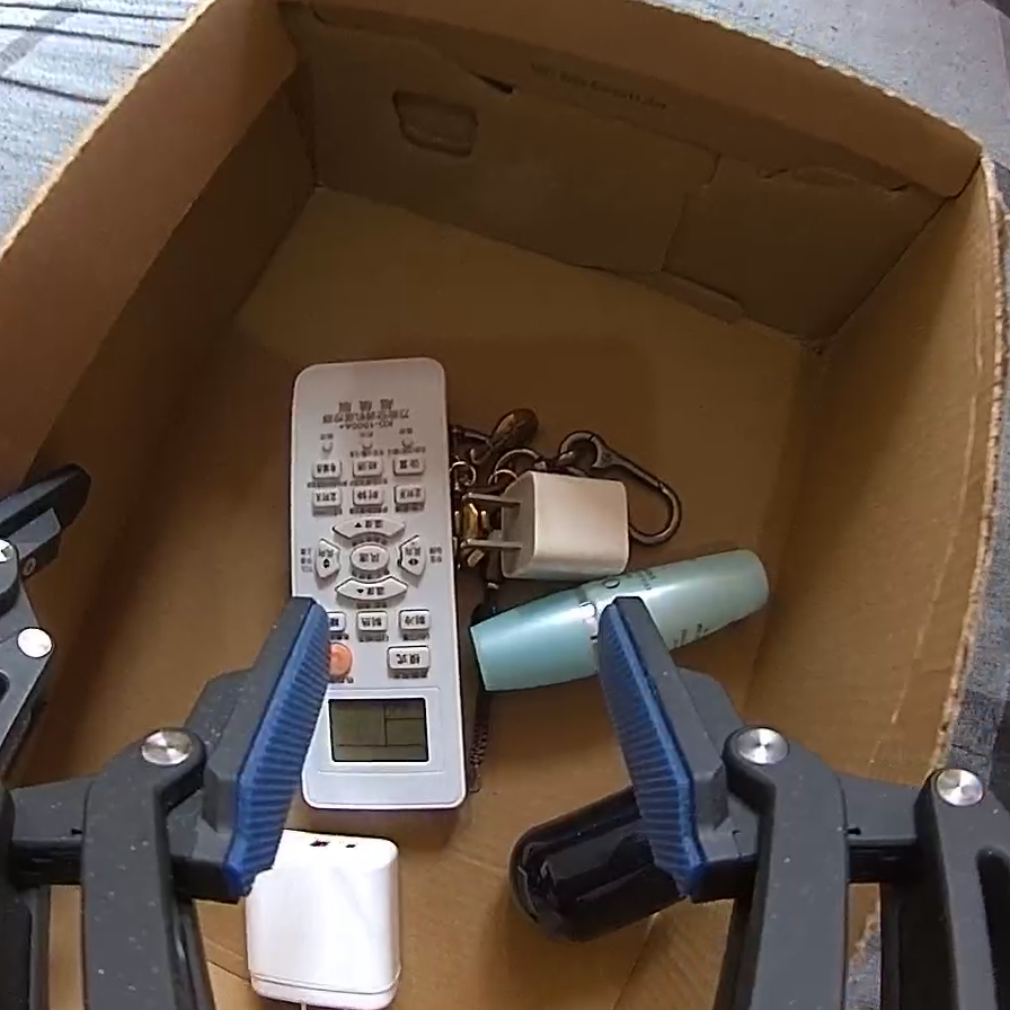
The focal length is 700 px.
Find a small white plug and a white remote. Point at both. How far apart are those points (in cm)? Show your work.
Small white plug: pixel (572, 526), depth ≈ 18.4 cm
White remote: pixel (373, 555), depth ≈ 19.0 cm
Difference across the image ≈ 5.5 cm
Depth difference = 19.0 − 18.4 = 0.6 cm
Distance = √(difference across the image² + depth difference²) = √(5.5² + 0.6²) = 5.5 cm
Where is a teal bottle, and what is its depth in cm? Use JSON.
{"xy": [693, 600], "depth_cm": 18.3}
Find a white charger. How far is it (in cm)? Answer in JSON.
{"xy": [321, 914], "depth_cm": 15.0}
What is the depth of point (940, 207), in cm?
15.4
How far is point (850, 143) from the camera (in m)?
0.152
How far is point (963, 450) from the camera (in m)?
0.118
